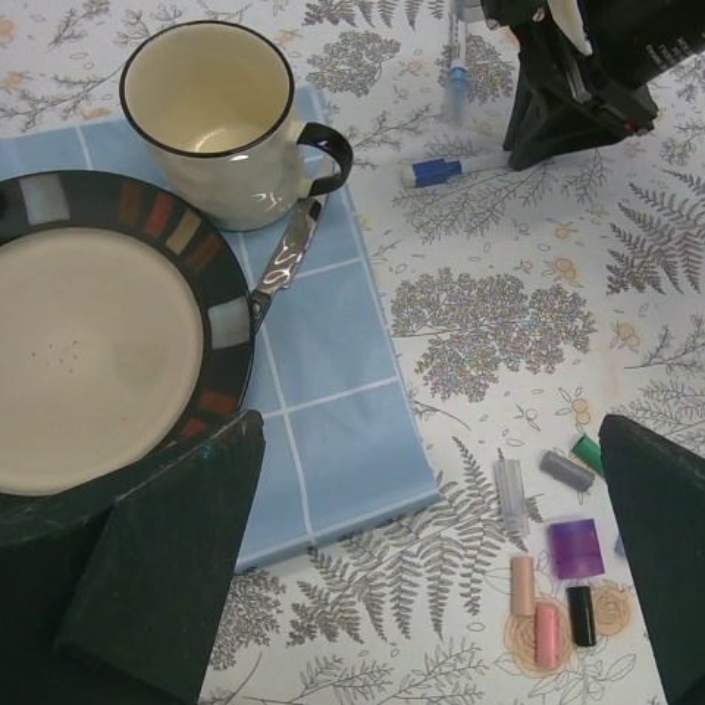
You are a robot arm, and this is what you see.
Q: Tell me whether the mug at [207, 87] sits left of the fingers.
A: Yes.
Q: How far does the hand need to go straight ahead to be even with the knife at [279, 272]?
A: 19.1 centimetres.
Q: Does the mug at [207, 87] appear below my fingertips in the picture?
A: No.
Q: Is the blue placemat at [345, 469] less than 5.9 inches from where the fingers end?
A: No.
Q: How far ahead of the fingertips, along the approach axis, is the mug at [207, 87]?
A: 25.8 centimetres.
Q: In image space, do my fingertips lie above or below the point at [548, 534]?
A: Above.
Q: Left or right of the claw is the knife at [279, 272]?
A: Left.
